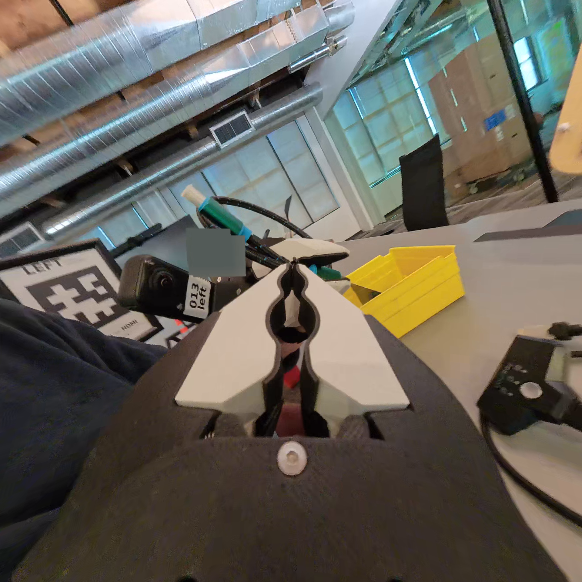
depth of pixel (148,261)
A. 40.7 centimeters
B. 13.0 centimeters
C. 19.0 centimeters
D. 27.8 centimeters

C. 19.0 centimeters

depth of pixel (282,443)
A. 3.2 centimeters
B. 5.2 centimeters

B. 5.2 centimeters

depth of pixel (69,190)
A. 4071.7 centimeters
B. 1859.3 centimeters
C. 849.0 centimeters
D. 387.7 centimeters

D. 387.7 centimeters

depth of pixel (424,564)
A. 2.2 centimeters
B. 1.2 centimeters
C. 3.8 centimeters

C. 3.8 centimeters

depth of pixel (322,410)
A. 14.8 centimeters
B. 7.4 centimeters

B. 7.4 centimeters

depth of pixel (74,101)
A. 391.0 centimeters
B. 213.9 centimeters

B. 213.9 centimeters

